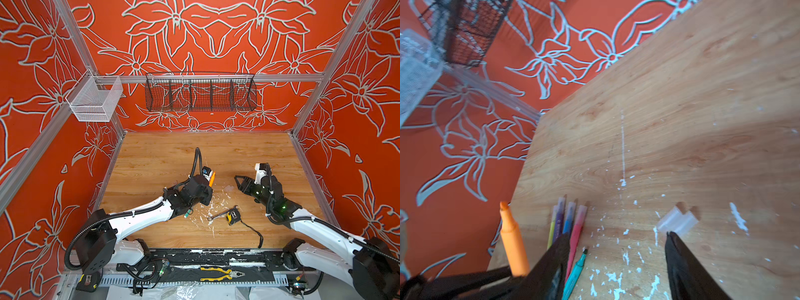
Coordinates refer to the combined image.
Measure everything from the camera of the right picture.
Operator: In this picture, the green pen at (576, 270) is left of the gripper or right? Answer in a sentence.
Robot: To center on the green pen at (576, 270), the arm must translate left.
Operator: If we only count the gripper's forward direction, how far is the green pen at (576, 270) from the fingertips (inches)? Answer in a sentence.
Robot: In the gripper's forward direction, the gap from the tips to the green pen at (576, 270) measures 4.2 in.
